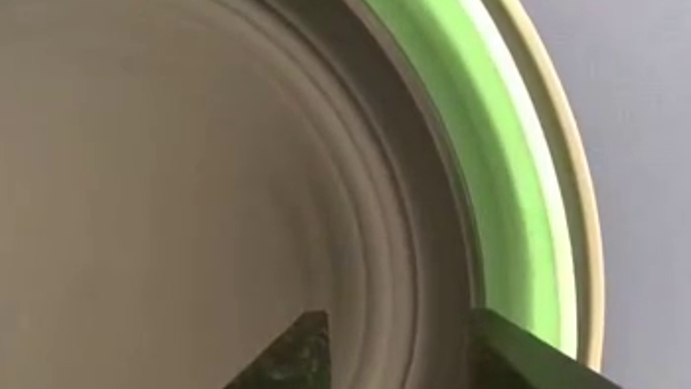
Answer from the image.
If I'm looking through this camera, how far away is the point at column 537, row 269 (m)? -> Depth: 0.130 metres.
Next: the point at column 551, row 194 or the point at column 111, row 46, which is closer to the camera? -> The point at column 551, row 194.
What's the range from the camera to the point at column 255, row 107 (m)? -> It's roughly 0.149 metres from the lens.
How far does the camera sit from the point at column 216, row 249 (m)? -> Maybe 0.155 metres.
